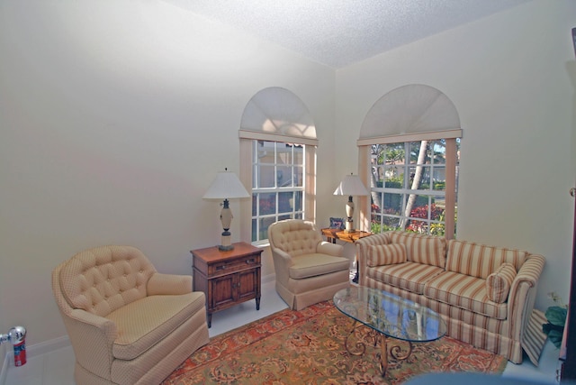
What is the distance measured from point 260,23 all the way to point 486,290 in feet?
12.3

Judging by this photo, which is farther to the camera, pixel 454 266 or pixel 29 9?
pixel 454 266

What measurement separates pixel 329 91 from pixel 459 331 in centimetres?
381

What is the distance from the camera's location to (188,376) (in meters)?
2.24

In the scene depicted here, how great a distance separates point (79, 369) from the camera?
6.86ft

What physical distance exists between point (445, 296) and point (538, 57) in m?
2.61

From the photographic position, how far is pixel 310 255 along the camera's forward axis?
387 centimetres

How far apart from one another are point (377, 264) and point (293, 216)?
1562 mm

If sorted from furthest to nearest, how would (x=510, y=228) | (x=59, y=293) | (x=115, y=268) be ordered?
(x=510, y=228) > (x=115, y=268) > (x=59, y=293)

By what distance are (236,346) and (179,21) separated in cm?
340

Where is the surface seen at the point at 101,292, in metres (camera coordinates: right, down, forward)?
(-1.54, 0.82, 2.37)

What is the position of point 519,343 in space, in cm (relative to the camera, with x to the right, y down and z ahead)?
(193, 125, 240)

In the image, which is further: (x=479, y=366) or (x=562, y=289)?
(x=562, y=289)

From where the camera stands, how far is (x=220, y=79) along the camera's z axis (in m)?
3.55

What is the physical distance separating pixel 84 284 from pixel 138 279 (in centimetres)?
48

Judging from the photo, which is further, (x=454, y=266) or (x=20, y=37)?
(x=454, y=266)

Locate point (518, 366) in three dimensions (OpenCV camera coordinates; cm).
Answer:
(190, 143, 237)

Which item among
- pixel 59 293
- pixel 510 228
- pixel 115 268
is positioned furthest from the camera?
pixel 510 228

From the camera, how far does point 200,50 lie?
3.35 metres

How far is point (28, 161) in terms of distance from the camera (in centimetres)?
241

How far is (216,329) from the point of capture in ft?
9.59

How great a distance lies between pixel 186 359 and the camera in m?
2.43

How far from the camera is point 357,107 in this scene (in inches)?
182
